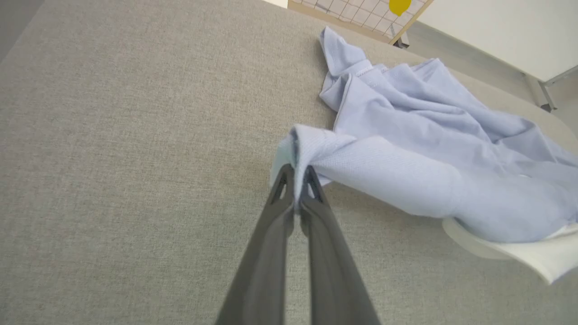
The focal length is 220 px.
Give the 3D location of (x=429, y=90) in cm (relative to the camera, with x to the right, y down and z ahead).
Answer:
(19.0, -8.6, 29.1)

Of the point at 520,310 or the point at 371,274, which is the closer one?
the point at 371,274

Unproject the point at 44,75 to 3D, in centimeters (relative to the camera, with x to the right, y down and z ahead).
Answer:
(-21.9, -7.2, 18.9)

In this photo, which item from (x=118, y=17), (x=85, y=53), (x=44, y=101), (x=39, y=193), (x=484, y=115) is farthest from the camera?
(x=484, y=115)

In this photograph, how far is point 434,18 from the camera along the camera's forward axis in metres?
0.937

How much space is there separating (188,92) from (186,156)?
66 millimetres

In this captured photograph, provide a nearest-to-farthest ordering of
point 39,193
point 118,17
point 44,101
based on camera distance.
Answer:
point 39,193
point 44,101
point 118,17

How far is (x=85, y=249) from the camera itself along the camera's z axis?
0.155 m

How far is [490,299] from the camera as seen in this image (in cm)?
23.6

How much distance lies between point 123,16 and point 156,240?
0.232m

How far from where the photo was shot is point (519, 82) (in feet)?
3.976

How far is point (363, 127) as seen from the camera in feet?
0.820

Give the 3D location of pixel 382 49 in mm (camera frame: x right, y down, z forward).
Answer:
(147, -163, 339)

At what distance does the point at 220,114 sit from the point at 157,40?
0.107 metres

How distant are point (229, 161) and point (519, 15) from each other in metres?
1.381

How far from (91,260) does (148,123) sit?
0.114 meters

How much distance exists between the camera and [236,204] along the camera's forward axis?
7.52 inches

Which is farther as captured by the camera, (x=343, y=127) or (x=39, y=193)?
(x=343, y=127)

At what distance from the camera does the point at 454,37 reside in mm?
1010

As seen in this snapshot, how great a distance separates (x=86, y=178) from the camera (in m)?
0.170

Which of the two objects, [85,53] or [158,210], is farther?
[85,53]

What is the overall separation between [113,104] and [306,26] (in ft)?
0.813

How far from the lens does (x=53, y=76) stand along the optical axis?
0.622ft
